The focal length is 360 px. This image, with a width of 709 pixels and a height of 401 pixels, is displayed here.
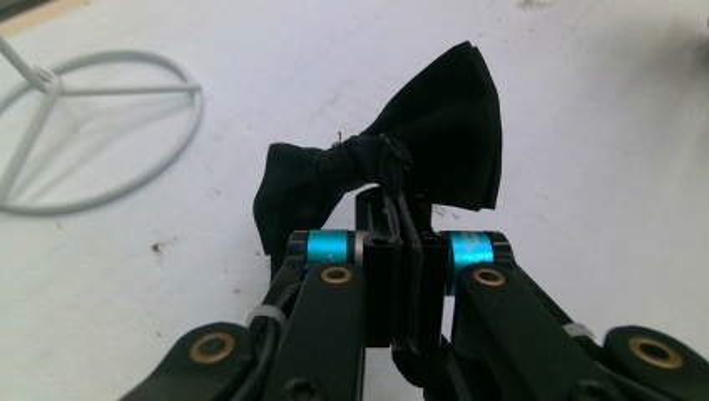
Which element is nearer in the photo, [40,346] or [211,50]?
[40,346]

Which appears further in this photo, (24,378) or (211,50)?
(211,50)

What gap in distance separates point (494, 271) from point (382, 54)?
0.747 feet

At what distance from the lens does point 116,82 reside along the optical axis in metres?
0.252

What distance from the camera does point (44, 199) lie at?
199 mm

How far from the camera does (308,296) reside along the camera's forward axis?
0.216ft

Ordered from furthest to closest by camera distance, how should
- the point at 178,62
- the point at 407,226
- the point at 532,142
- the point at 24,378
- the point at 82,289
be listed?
the point at 178,62 → the point at 532,142 → the point at 82,289 → the point at 24,378 → the point at 407,226

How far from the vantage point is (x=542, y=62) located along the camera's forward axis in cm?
26.1

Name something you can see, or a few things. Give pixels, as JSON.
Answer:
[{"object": "wire stand", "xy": [92, 126]}]

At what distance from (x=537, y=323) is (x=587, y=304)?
0.448ft

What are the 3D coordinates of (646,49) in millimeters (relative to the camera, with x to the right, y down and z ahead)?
(218, -113, 269)

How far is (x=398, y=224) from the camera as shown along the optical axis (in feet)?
0.291

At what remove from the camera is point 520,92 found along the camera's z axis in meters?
0.244

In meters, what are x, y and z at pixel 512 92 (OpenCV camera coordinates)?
(0.106, -0.073, 0.244)

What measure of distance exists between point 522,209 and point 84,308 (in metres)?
0.221

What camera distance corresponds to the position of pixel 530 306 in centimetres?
6.3

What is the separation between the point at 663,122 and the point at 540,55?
9.0 centimetres

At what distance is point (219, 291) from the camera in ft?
0.560
